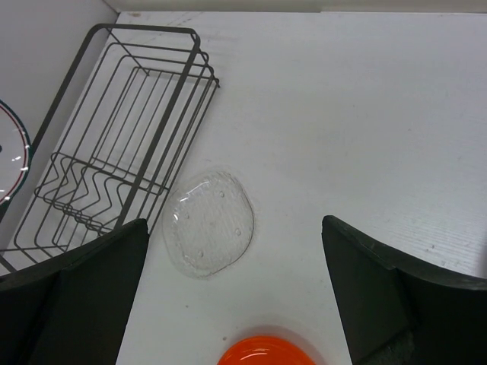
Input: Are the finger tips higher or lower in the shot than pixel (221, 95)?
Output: Lower
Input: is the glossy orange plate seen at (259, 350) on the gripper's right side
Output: Yep
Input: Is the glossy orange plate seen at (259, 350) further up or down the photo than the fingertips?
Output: Down
